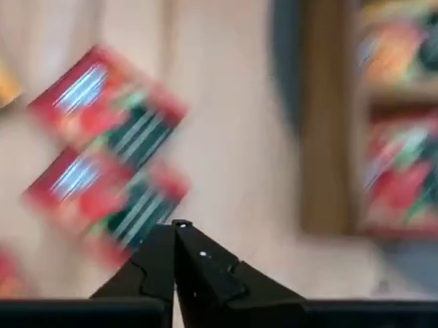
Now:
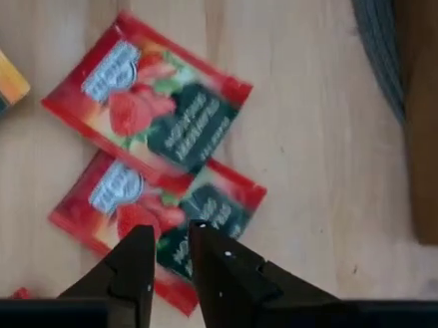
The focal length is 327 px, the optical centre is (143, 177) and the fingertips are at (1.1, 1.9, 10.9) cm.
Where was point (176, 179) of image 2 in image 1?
[122, 173]
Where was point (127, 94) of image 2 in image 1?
[91, 108]
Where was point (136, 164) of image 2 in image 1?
[93, 160]
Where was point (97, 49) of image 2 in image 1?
[72, 73]
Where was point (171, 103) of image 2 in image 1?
[124, 116]
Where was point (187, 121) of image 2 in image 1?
[134, 131]
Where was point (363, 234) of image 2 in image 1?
[263, 226]
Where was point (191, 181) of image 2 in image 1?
[133, 176]
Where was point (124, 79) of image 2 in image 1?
[90, 96]
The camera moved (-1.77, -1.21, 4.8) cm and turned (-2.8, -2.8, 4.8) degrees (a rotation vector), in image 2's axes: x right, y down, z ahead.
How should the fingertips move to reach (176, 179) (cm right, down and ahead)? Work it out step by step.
In image 1: (122, 173)
Lens distortion: small
Corrected for the turn = (122, 173) rotated by (2.8, 2.8, -4.8) degrees = (137, 158)
Disparity in x = 137 - 176 = -39 px
Pixels from centre = 137 - 143 = -6 px
Depth = (focal length * move right - pixels from centre * move ahead) / disparity = (327 * (-1.77) - (-6) * 4.8) / (-39) = (-578.79 - (-28.8)) / (-39) = -549.99 / (-39) = 14.1 cm
Right of the camera = (x - centre x) * depth / focal length = (176 - 143) * 14.1 / 327 = 1.4 cm
Down from the camera = (y - centre y) * depth / focal length = (179 - 177) * 14.1 / 327 = 0.1 cm
From the fingertips = (right, down, depth) - fingertips = (1.4, 0.1, 14.1) - (1.1, 1.9, 10.9) = (0.3, -1.8, 3.2) cm
Between the fingers? no
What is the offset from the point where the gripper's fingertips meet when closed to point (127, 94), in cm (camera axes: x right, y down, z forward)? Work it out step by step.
In image 1: (91, 108)
Lens distortion: small
Corrected for the turn = (91, 108) rotated by (2.8, 2.8, -4.8) degrees = (100, 96)
Disparity in x = 100 - 127 = -27 px
Pixels from centre = 100 - 143 = -43 px
Depth = (focal length * move right - pixels from centre * move ahead) / disparity = (327 * (-1.77) - (-43) * 4.8) / (-27) = (-578.79 - (-206.4)) / (-27) = -372.39 / (-27) = 13.8 cm
Right of the camera = (x - centre x) * depth / focal length = (127 - 143) * 13.8 / 327 = -0.7 cm
Down from the camera = (y - centre y) * depth / focal length = (94 - 177) * 13.8 / 327 = -3.5 cm
From the fingertips = (right, down, depth) - fingertips = (-0.7, -3.5, 13.8) - (1.1, 1.9, 10.9) = (-1.8, -5.4, 2.9) cm
Between the fingers? no
